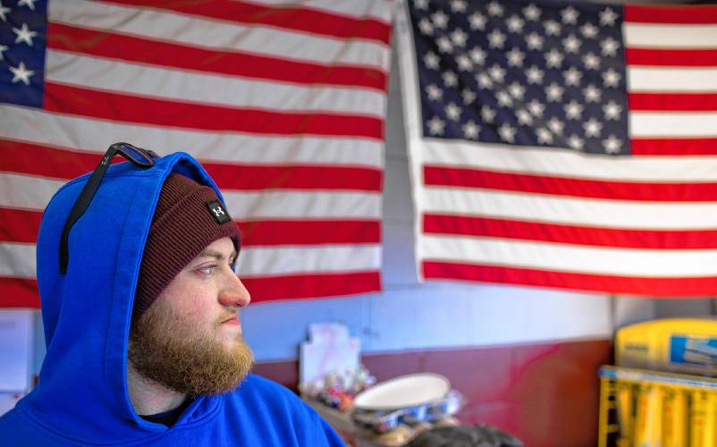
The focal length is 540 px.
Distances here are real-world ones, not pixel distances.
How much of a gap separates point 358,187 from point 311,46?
649 mm

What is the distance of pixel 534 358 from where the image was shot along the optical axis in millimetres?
3506

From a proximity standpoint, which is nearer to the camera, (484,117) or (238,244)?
(238,244)

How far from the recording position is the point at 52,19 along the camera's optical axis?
1872mm

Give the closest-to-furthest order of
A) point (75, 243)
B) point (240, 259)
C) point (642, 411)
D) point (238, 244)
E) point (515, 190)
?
point (75, 243) → point (238, 244) → point (240, 259) → point (515, 190) → point (642, 411)

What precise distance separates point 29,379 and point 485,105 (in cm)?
222

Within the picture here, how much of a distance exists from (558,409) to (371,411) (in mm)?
2047

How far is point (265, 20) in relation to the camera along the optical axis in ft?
7.45

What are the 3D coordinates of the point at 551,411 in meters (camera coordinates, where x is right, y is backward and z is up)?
(1.28, -3.60, -1.25)

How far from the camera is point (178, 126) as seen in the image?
206 centimetres

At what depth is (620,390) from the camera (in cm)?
370

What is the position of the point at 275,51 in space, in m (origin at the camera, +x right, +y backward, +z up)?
(-0.35, -2.28, 0.73)

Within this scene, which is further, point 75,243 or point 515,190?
point 515,190

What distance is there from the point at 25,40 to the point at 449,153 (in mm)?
1717

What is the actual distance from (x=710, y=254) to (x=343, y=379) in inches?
74.6

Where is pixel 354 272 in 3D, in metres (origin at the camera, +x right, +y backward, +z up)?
(-0.02, -2.38, -0.22)

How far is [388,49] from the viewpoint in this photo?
2.49 metres

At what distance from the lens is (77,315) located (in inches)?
36.4

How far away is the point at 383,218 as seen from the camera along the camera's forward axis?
9.63 feet

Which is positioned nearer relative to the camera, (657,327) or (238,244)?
(238,244)

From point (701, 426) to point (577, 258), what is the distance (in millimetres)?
1579

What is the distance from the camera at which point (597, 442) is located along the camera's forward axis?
3797 millimetres

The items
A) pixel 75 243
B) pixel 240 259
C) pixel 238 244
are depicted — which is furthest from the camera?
pixel 240 259
